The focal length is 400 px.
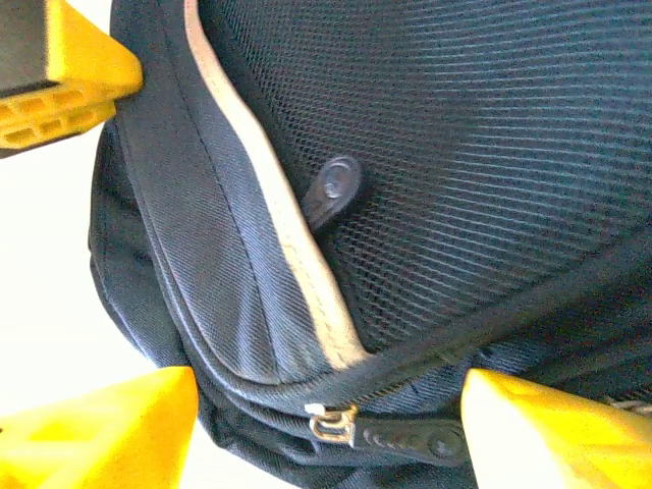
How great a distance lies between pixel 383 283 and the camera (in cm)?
9.3

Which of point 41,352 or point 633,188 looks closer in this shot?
point 633,188

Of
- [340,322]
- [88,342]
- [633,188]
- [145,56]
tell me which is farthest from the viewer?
[88,342]

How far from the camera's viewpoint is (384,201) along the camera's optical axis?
0.098 metres

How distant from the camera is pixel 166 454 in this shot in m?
0.079

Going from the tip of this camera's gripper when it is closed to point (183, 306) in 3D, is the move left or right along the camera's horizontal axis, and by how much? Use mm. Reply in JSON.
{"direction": "left", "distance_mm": 47}

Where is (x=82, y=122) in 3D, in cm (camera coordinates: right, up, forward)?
(-10.7, 5.3, 17.6)

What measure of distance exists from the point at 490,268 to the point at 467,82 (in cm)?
4.6

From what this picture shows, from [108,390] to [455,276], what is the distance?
74 millimetres

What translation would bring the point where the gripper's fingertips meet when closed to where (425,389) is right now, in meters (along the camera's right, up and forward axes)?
(0.023, -0.002, 0.003)

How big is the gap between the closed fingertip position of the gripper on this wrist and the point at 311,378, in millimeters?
7

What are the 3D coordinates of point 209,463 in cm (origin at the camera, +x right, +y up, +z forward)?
(-6.4, -12.4, 22.3)

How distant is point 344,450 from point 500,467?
5.7 cm

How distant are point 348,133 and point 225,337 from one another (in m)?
0.069

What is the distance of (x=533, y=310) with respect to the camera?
7.8 cm

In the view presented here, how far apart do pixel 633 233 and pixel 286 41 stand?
109 mm

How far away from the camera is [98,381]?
0.287 metres

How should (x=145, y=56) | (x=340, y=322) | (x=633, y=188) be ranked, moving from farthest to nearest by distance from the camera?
1. (x=145, y=56)
2. (x=340, y=322)
3. (x=633, y=188)

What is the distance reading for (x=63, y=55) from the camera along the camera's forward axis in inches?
5.59

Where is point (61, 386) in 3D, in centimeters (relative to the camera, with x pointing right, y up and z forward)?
(-20.4, -11.2, 30.8)

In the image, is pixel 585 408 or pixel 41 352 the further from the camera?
pixel 41 352

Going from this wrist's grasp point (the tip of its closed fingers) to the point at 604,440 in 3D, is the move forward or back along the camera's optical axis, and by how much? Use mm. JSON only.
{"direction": "back", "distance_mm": 29}

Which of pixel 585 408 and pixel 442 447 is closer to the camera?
pixel 585 408

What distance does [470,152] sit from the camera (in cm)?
9.0

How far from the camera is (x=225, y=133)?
129 millimetres

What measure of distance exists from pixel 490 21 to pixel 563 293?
64 mm

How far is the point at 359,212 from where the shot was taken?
102 millimetres
